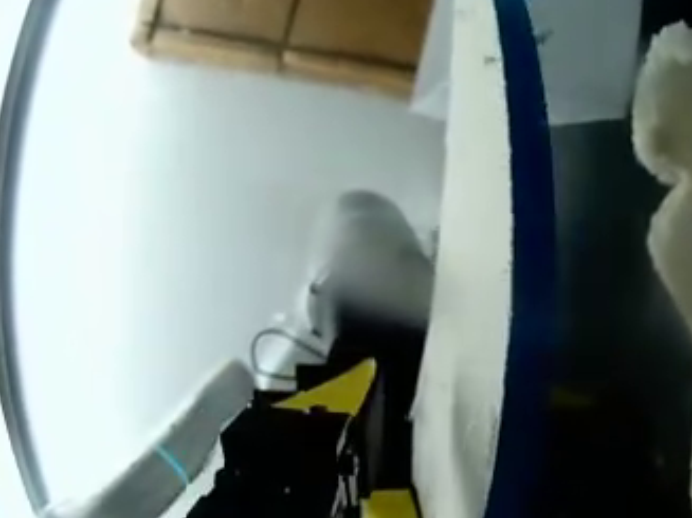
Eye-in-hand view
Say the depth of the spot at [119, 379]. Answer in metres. 1.701 metres
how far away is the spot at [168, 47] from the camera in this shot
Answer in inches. 53.9 inches
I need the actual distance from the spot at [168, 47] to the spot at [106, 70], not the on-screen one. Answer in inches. 14.0 inches
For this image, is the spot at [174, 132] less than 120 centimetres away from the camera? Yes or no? No
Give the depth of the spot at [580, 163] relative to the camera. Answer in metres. 0.370 metres
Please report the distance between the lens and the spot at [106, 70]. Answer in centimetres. 149.3 centimetres
